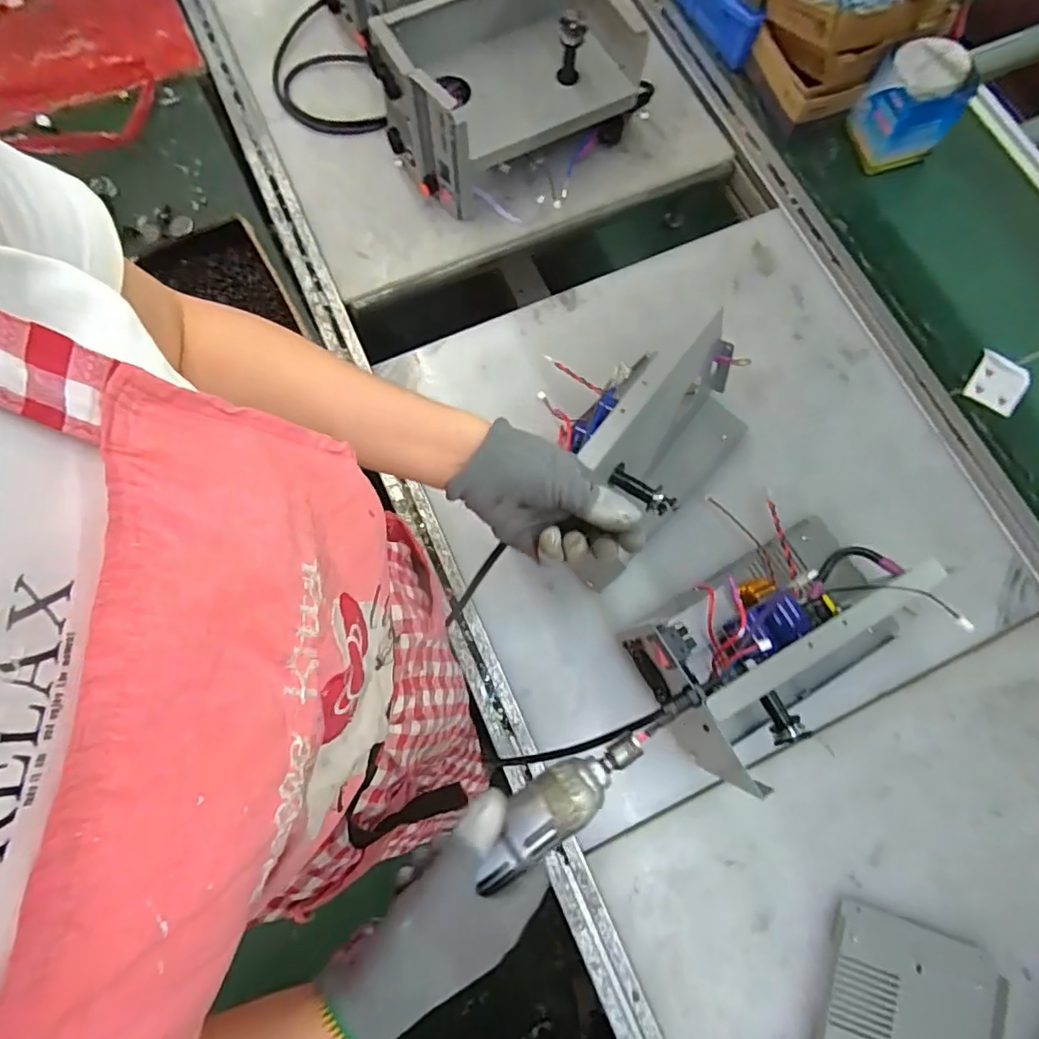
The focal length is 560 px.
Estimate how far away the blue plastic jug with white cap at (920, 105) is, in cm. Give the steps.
Edge pixels: (959, 43), (865, 172)
Real size ≈ 21.3 cm
Size in the image = √((959 − 865)² + (172 − 43)²) = 160 px
Distance from the camera = focal length × real size / size in the image = 560 × 21.3 / 160 = 74.5 cm
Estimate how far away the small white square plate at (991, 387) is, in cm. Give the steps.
Edge pixels: (973, 370), (1024, 396)
Real size ≈ 7.2 cm
Size in the image = √((1024 − 973)² + (396 − 370)²) = 57 px
Distance from the camera = focal length × real size / size in the image = 560 × 7.2 / 57 = 70.7 cm
